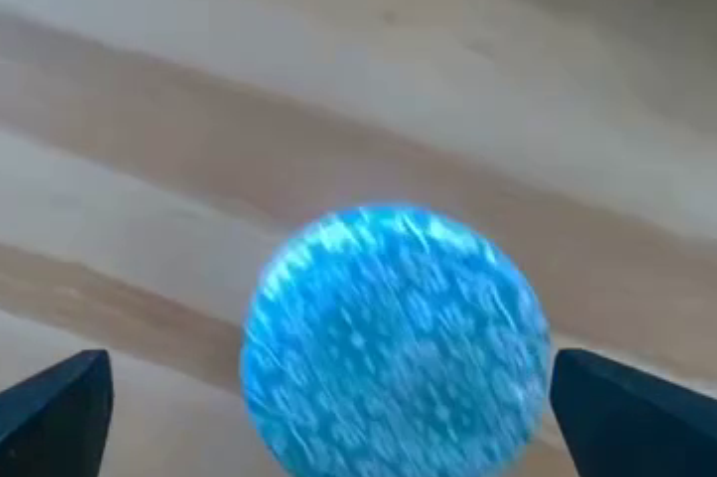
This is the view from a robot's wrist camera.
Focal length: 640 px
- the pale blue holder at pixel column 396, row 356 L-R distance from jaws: 0.4 inches right
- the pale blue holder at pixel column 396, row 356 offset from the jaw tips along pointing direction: 0.5 inches
